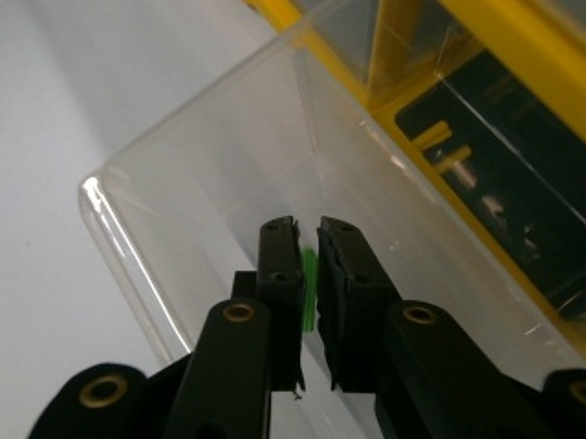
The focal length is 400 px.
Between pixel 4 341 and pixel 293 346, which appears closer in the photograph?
pixel 293 346

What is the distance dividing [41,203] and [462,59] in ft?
0.783

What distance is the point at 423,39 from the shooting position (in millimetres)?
161

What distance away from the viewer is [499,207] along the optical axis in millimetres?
178

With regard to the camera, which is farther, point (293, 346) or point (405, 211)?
point (405, 211)

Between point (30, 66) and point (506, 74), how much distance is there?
0.282 m

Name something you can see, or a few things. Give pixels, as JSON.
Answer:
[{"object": "drawer", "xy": [182, 183]}]

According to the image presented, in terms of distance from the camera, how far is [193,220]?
0.208 metres

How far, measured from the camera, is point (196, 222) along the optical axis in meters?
0.208

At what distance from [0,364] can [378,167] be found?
0.222 meters

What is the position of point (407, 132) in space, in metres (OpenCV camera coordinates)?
(0.053, -0.041, 0.191)

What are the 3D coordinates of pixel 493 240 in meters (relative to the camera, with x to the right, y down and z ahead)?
(0.085, 0.009, 0.174)

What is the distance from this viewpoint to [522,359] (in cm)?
17.4

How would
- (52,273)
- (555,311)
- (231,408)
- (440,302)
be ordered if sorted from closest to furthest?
(231,408) < (555,311) < (440,302) < (52,273)

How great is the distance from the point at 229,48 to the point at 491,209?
16.8 cm

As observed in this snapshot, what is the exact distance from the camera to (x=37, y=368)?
196 millimetres

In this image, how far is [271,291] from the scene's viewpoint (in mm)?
75

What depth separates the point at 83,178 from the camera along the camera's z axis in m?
0.223
